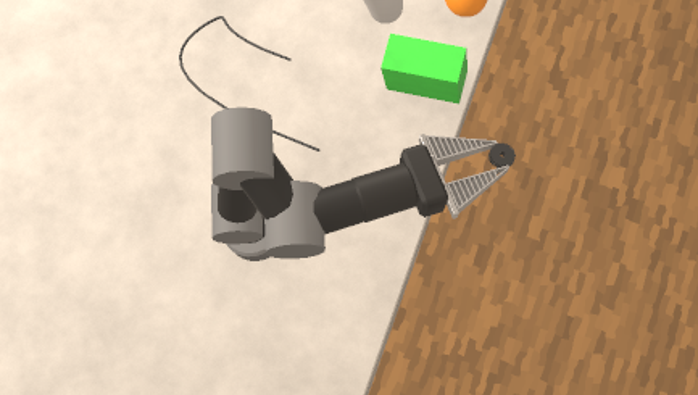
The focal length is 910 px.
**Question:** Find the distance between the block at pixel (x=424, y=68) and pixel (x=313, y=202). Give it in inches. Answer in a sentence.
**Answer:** Going straight from the block at pixel (x=424, y=68) to pixel (x=313, y=202) covers 13.6 inches.

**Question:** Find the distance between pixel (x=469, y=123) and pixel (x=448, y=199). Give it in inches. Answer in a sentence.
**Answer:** Going straight from pixel (x=469, y=123) to pixel (x=448, y=199) covers 48.3 inches.

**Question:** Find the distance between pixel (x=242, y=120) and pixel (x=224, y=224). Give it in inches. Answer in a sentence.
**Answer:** Going straight from pixel (x=242, y=120) to pixel (x=224, y=224) covers 9.1 inches.

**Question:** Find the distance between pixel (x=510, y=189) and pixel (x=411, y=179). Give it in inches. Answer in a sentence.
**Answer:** Going straight from pixel (x=510, y=189) to pixel (x=411, y=179) covers 46.9 inches.

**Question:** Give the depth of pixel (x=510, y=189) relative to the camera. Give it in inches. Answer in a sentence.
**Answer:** The picture puts pixel (x=510, y=189) at a depth of 83.9 inches.

